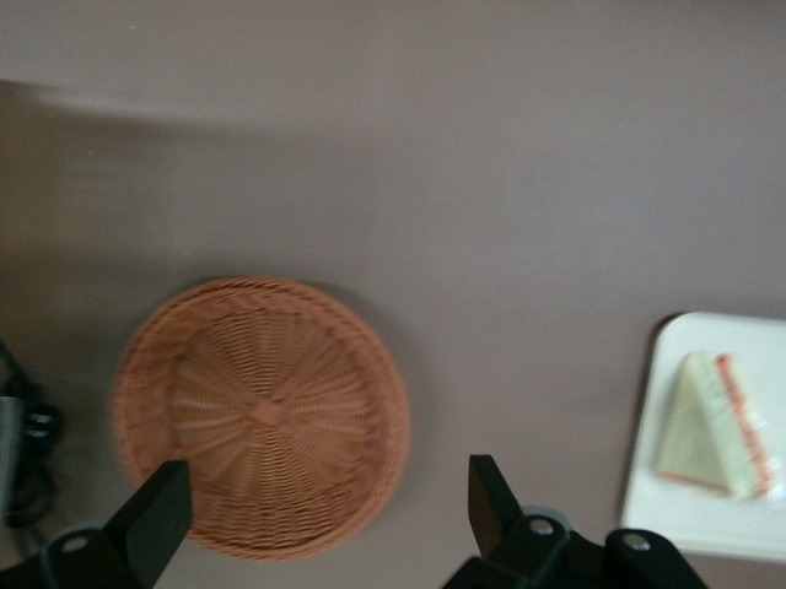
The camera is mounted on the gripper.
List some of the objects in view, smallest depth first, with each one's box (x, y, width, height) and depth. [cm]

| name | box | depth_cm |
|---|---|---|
| round wicker basket | [112, 279, 298, 282] | 50.7 |
| white tray | [621, 313, 165, 249] | 52.4 |

